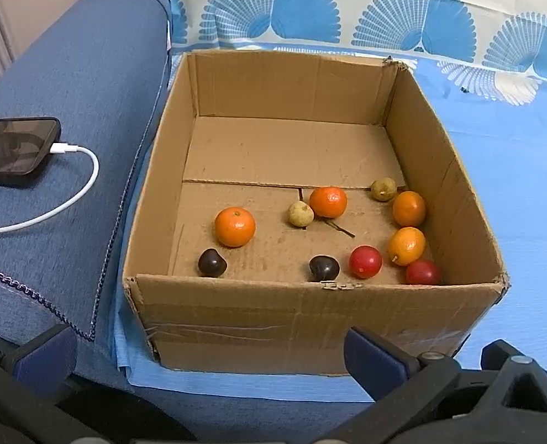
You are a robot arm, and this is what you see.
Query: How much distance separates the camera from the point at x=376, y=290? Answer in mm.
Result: 257 millimetres.
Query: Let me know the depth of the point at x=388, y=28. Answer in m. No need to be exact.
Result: 0.70 metres.
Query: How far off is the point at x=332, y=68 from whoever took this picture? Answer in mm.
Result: 486 millimetres.
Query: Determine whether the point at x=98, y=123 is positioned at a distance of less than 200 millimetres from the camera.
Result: No.
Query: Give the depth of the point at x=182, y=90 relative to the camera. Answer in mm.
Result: 451 millimetres.
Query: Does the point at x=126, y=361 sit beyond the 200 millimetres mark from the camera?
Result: Yes.
